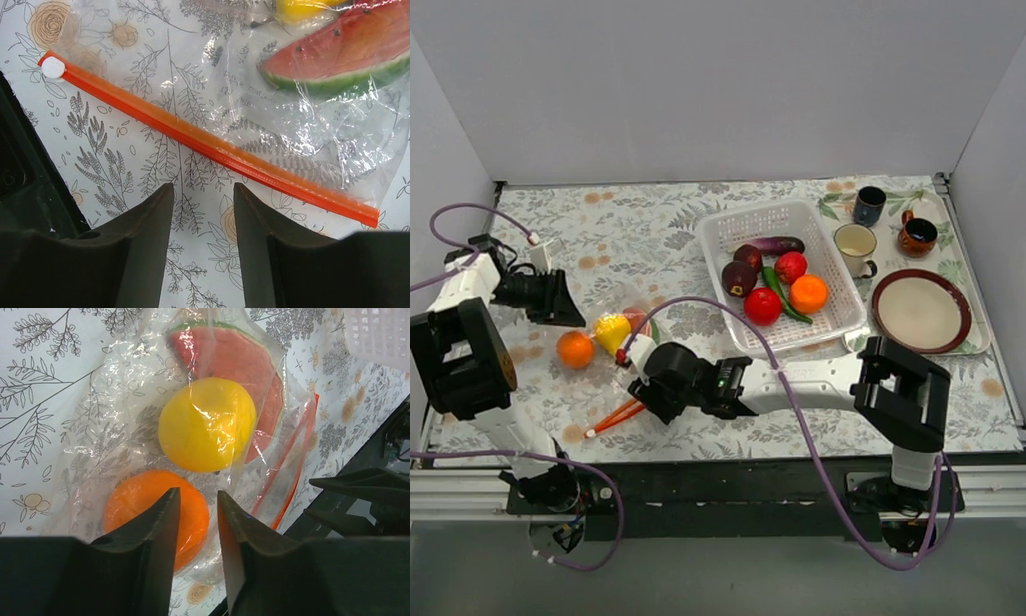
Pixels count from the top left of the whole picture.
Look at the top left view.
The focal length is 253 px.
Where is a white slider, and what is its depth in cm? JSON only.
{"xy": [52, 68], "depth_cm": 18.4}
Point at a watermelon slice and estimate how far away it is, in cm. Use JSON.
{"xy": [340, 54], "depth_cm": 18.7}
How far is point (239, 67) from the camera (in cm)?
19.1
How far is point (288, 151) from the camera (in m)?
0.192
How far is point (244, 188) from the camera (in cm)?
13.2
